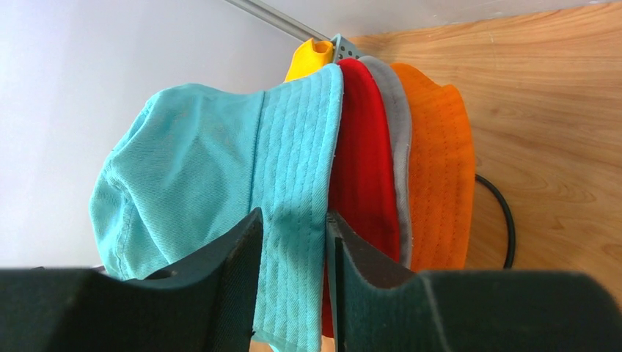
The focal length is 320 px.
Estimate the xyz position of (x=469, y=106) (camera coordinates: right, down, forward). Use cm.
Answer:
(17.1, -7.1, 33.1)

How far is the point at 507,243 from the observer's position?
0.25m

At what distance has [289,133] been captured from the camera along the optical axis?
151mm

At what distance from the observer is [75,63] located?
0.68 m

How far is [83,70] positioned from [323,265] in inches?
31.08

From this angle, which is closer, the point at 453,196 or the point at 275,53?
the point at 453,196

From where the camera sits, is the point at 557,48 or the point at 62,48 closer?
the point at 557,48

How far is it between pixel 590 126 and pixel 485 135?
0.278 feet

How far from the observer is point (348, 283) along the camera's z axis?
0.238 feet

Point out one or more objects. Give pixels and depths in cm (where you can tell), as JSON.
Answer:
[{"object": "teal brim", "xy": [298, 242], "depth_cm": 13.6}, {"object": "black wire stand", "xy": [510, 229]}]

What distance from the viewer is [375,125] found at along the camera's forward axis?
0.15 metres

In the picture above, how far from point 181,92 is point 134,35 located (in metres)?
0.66

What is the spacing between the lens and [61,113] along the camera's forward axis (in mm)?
699

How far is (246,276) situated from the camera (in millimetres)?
108

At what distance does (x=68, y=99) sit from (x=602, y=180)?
893mm

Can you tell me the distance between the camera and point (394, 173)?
145 mm

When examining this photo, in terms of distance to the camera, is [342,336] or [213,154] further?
[213,154]

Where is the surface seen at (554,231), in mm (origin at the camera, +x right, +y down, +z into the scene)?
(179, 42, 226)
